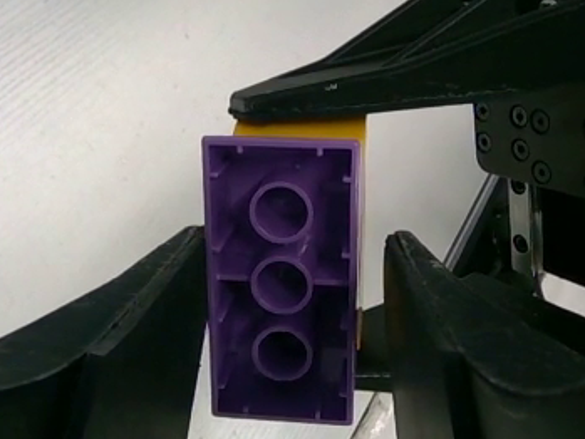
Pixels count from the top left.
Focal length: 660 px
- distance the purple brick at (280, 275) and the surface at (349, 397)
A. 4.8 cm
B. 3.2 cm
- B. 3.2 cm
- What depth does the camera see the purple brick at (280, 275) at?
A. 14.7 cm
B. 58.9 cm
C. 29.4 cm
D. 118.0 cm
- A. 14.7 cm
- How far into the scene is the surface at (535, 138), counting from the camera?
A. 18.1 cm
B. 26.0 cm
C. 12.6 cm
- A. 18.1 cm
- The surface at (84, 334) is how far from the camera?
A. 8.9 cm
B. 5.2 cm
- A. 8.9 cm
- Which is further into the scene, the surface at (15, 52) or the surface at (394, 362)?
A. the surface at (15, 52)
B. the surface at (394, 362)
- A. the surface at (15, 52)
